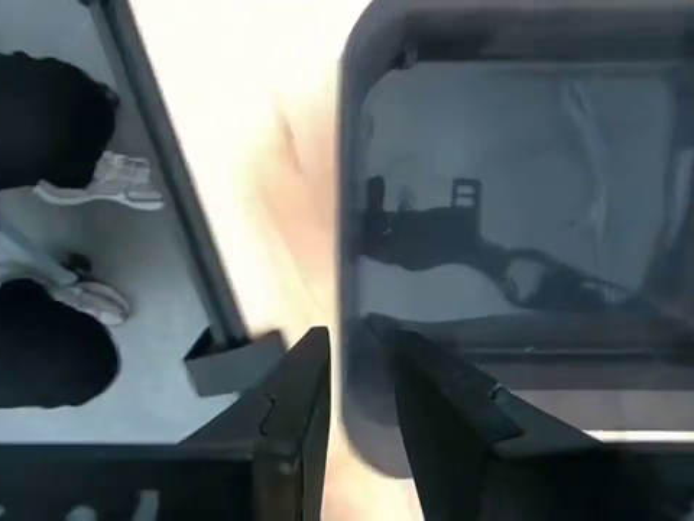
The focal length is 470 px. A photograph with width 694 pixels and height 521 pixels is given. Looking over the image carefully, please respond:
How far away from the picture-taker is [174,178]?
25.3 cm

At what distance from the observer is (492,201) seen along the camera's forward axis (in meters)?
0.247

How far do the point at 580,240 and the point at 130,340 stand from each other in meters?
1.101

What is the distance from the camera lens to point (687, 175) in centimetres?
24.6

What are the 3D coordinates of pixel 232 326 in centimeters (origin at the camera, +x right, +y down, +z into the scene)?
(-7.0, 4.0, 28.0)

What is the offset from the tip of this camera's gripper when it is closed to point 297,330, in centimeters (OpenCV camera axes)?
(-3.4, 2.2, 16.8)

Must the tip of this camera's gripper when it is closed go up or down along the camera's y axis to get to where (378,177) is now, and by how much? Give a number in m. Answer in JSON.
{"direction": "up", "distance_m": 0.062}

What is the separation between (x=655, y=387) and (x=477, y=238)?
120 millimetres

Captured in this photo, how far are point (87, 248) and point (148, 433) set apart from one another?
49.8cm

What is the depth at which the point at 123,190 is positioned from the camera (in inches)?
38.88

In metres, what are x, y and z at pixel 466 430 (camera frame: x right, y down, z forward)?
(0.018, 0.025, 0.070)

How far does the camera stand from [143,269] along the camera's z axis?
107.2cm

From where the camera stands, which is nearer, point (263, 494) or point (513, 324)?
point (263, 494)

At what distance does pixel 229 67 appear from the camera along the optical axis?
0.236m

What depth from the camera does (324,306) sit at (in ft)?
0.895

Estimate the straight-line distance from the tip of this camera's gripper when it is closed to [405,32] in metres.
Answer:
0.166

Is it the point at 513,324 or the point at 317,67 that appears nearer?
the point at 317,67

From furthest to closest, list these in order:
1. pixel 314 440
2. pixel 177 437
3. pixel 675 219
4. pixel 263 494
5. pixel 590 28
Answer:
1. pixel 177 437
2. pixel 675 219
3. pixel 590 28
4. pixel 314 440
5. pixel 263 494

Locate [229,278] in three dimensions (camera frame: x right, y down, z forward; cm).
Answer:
(-6.8, 1.0, 26.8)

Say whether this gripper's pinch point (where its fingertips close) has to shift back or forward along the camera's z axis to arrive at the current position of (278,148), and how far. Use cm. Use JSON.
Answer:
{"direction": "forward", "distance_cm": 13.7}

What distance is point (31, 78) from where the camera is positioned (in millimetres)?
608

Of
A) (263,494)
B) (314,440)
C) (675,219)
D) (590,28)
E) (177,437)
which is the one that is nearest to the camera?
(263,494)

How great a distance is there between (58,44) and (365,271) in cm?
104.2

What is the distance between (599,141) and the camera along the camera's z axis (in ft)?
0.789

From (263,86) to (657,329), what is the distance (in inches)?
9.77

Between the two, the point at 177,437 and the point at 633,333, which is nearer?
the point at 633,333

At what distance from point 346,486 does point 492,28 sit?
26.6 centimetres
